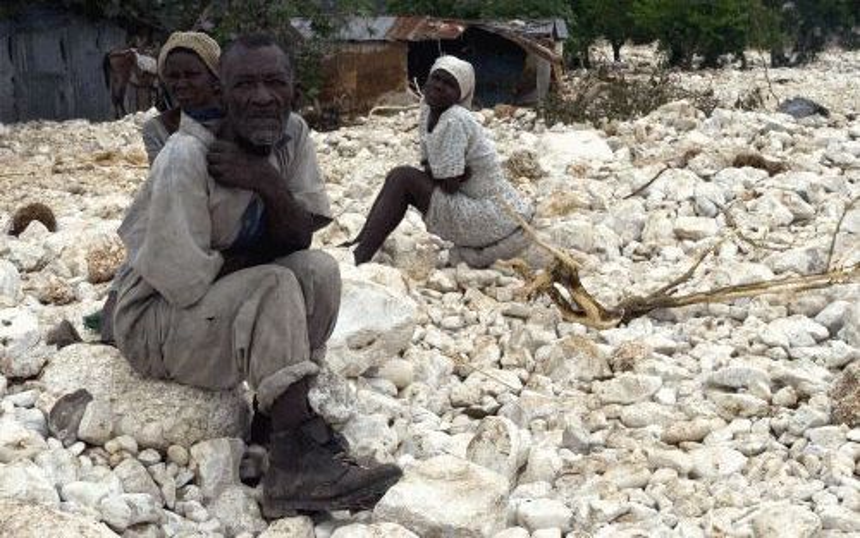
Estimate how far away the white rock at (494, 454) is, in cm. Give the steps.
Endpoints: (475, 432), (526, 462)
Real size ≈ 17.2 cm
Size in the image = sqrt((526 - 475)^2 + (462 - 432)^2) = 59 px
Focal length ≈ 1090 px
Distance from the camera = focal length * real size / size in the image = 1090 * 17.2 / 59 = 317.8 cm
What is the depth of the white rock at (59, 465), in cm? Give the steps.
Endpoints: (46, 449), (73, 481)
Real size ≈ 10.8 cm
Size in the image = sqrt((73 - 46)^2 + (481 - 449)^2) = 42 px
Distance from the camera = focal length * real size / size in the image = 1090 * 10.8 / 42 = 280.3 cm
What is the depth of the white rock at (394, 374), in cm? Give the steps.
Endpoints: (377, 374), (415, 374)
Real size ≈ 13.5 cm
Size in the image = 415 - 377 = 38 px
Distance from the camera = focal length * real size / size in the image = 1090 * 13.5 / 38 = 387.2 cm
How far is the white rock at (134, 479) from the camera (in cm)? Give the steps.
Endpoints: (132, 458), (159, 500)
Real size ≈ 13.3 cm
Size in the image = sqrt((159 - 132)^2 + (500 - 458)^2) = 50 px
Distance from the camera = focal length * real size / size in the image = 1090 * 13.3 / 50 = 289.9 cm
